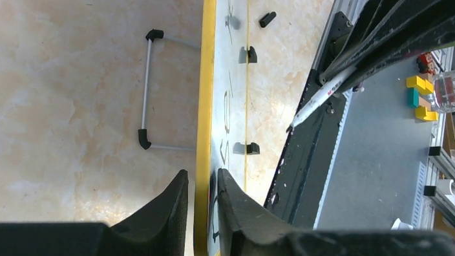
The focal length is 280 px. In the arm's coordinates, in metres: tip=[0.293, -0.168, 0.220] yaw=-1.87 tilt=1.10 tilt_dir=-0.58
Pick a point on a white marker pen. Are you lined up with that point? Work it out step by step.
White marker pen: pixel (330, 87)
Spot straight below the gripper: (116, 180)
Gap right in the picture ≈ 0.130 m
Gap up in the picture ≈ 0.078 m
Picture right, in the arm's axes = (cos(yaw), sin(yaw)) = (cos(-1.87), sin(-1.87)) = (-0.295, -0.956)
Picture up, in the arm's axes = (-sin(yaw), cos(yaw)) = (0.956, -0.295)
Move = gap right × picture right + gap up × picture up = 0.130 × (-0.295, -0.956) + 0.078 × (0.956, -0.295) = (0.036, -0.147) m
New position = tip + move = (0.293, -0.168) + (0.036, -0.147) = (0.329, -0.315) m
Length of the move = √(0.036² + (-0.147)²) = 0.151 m
Lined up (within 0.02 m)? 0.151 ≥ 0.02, so no
